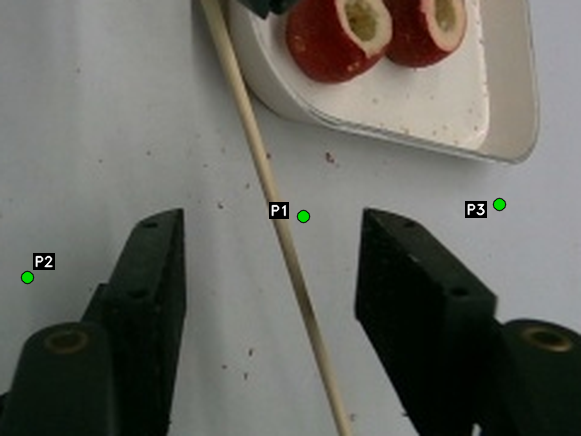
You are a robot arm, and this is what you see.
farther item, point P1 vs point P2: point P1
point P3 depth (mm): 237
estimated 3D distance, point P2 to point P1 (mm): 81
